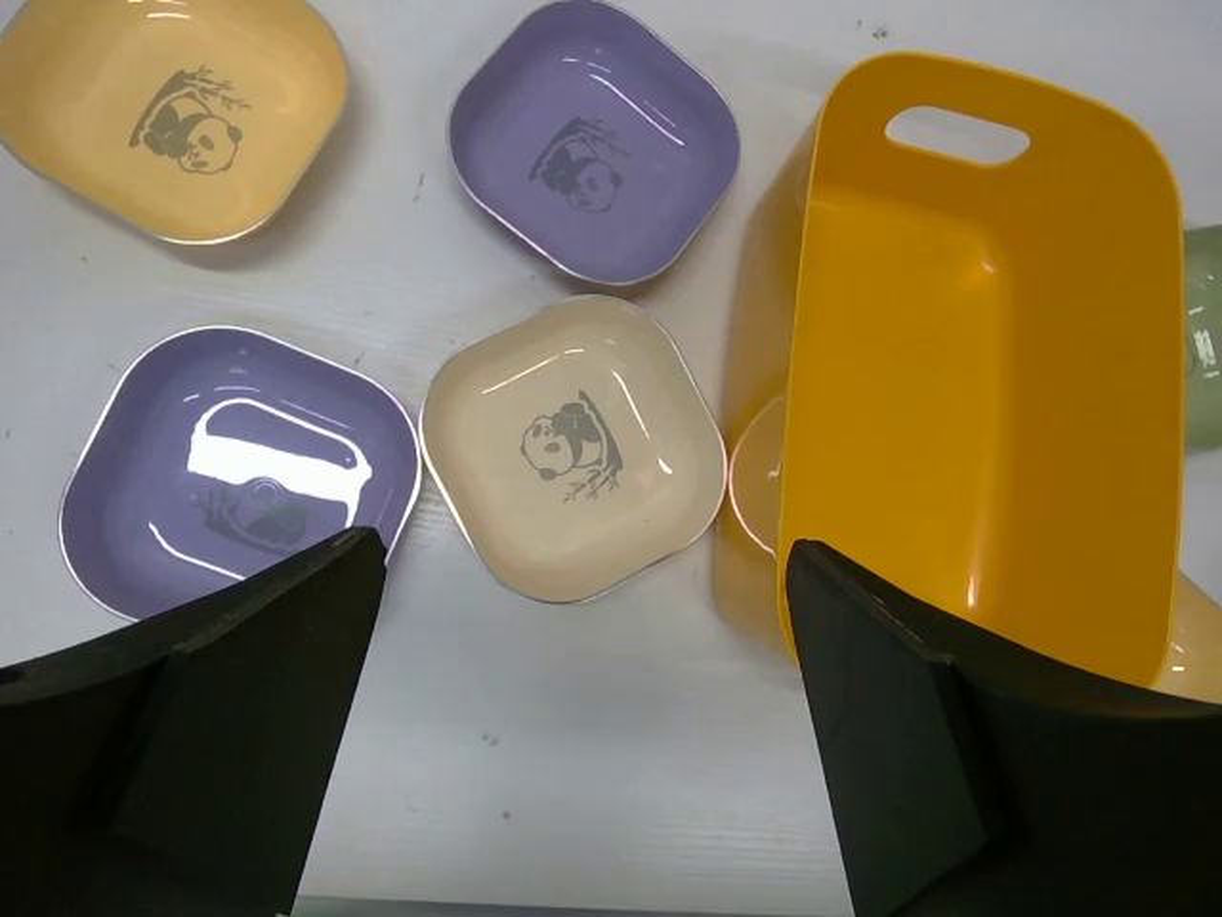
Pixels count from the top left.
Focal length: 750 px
What's the cream plate seen at (575,453)'s width in cm?
Something like 14.3 cm.

How far into the scene is the lavender plate seen at (235,449), counting from the camera in cm?
Somewhere near 37.6 cm.

